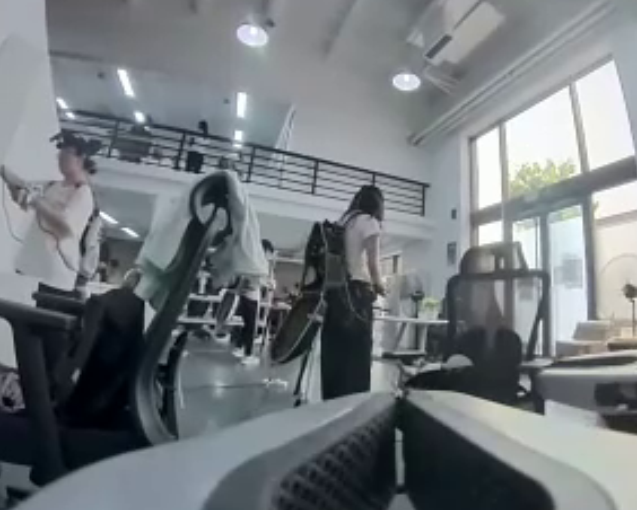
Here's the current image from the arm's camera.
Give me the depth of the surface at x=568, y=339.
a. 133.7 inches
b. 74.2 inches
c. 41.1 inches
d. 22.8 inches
a.

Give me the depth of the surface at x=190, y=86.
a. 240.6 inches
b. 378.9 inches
a.

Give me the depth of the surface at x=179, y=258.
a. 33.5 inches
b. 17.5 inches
a.

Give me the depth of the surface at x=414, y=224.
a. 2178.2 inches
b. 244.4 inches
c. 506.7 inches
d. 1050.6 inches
b.

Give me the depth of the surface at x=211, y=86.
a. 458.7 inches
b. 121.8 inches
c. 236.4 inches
c.

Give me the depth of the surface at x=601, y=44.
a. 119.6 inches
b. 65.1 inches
a.

